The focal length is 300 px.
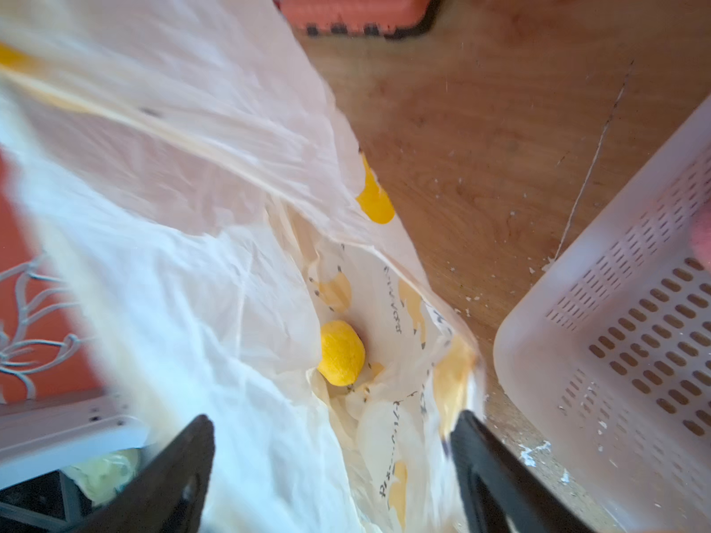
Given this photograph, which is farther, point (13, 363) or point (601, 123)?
point (13, 363)

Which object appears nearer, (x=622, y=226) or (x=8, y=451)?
(x=622, y=226)

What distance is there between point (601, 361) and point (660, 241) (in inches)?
3.72

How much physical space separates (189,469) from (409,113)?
0.404 m

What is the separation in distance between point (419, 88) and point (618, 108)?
0.201 metres

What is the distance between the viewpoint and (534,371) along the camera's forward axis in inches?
7.82

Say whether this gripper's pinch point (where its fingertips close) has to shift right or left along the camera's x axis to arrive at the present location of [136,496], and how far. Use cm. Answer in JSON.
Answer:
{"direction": "left", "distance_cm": 4.1}

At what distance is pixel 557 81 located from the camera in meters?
0.299

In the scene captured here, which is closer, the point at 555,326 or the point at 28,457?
the point at 555,326

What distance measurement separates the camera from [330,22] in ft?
1.432

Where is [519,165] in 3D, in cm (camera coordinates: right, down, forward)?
(16.3, -9.5, 31.0)

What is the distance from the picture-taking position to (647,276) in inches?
9.74

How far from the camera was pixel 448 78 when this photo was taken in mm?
362

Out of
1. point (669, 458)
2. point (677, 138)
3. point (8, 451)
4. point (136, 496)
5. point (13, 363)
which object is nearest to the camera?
point (136, 496)

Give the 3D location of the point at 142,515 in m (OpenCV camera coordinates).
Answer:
(-0.046, 0.050, 0.062)

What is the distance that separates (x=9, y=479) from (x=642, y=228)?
59.6 centimetres

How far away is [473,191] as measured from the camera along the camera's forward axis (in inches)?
13.09

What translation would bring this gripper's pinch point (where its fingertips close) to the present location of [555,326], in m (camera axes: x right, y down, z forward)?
(0.148, -0.009, 0.129)

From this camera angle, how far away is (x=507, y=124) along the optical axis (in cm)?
32.0

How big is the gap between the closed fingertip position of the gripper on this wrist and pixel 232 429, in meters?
0.153

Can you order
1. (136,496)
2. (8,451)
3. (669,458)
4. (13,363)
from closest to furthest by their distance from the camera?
(136,496), (669,458), (8,451), (13,363)

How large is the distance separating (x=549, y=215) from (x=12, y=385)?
0.913m

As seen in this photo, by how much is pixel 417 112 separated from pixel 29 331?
0.758 meters

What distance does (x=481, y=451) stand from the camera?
8.5cm

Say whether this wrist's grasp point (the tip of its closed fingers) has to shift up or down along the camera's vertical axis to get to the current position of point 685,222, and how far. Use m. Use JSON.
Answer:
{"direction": "up", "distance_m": 0.078}

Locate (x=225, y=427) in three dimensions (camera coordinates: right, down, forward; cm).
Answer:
(-9.3, 10.6, 20.7)

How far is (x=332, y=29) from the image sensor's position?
449mm
